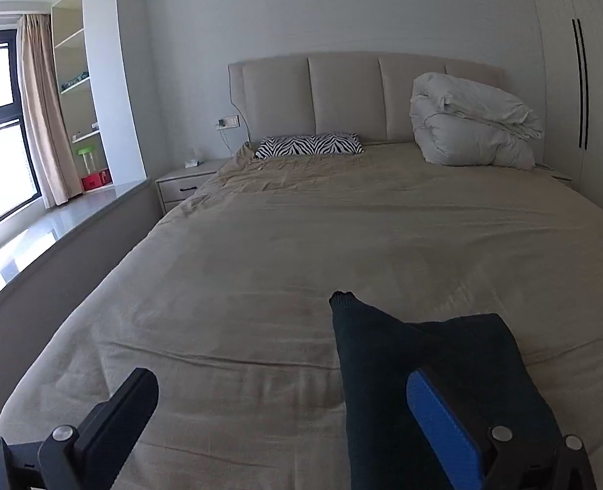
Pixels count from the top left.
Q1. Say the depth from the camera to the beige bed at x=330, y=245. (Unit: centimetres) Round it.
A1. 63 centimetres.

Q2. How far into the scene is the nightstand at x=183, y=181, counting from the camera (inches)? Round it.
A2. 70 inches.

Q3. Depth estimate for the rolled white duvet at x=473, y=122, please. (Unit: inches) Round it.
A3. 44 inches.

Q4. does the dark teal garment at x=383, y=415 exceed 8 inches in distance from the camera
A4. Yes.

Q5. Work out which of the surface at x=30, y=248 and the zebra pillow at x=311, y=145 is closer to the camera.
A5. The surface at x=30, y=248.

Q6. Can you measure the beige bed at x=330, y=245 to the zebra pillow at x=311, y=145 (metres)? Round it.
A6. 1.10 metres.

